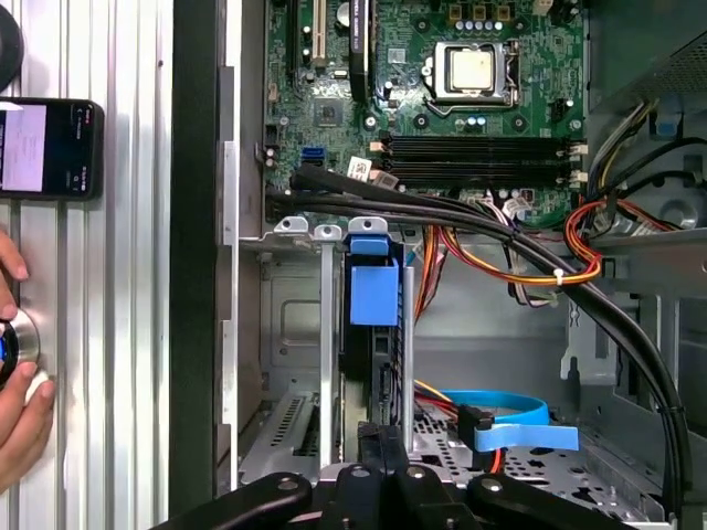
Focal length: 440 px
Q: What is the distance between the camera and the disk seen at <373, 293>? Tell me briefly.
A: 19.5 cm, roughly.
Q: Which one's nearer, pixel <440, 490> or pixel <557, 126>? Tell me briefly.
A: Pixel <440, 490> is closer to the camera.
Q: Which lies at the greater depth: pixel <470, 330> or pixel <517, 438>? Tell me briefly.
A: Pixel <470, 330>, by depth.
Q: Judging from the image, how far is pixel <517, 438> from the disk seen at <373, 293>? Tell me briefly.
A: Around 8.1 cm.
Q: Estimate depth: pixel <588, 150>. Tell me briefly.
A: Maybe 31.7 cm.
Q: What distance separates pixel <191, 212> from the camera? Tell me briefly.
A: It's about 18.0 cm away.
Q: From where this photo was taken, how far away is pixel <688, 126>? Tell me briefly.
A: Roughly 34.5 cm from the viewpoint.
